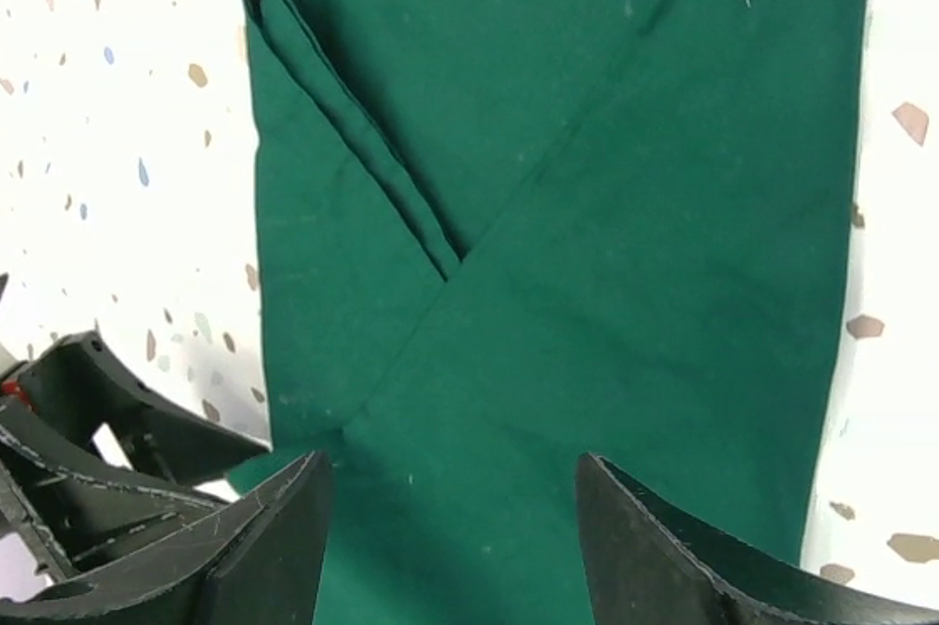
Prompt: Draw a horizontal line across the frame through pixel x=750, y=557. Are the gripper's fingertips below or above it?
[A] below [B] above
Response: B

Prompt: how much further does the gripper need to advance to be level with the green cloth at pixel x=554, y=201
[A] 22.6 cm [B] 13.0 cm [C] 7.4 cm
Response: B

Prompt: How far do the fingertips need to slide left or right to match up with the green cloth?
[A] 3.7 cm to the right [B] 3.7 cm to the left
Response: A

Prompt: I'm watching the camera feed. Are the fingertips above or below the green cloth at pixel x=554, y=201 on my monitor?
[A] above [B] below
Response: B

